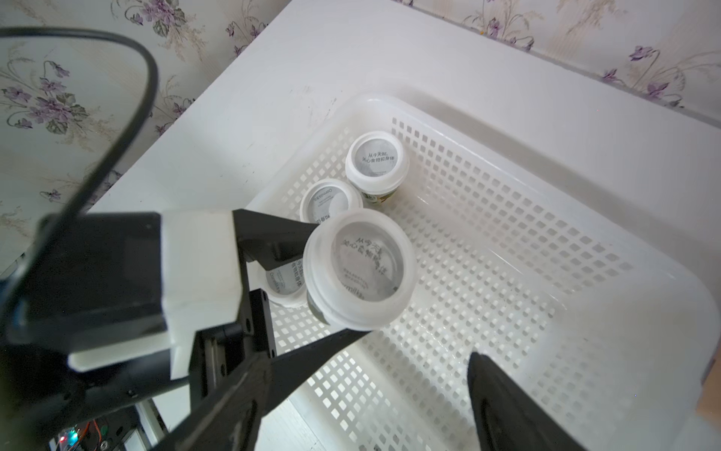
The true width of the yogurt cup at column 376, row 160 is seven centimetres.
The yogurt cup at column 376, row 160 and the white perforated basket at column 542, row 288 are twenty-three centimetres apart.
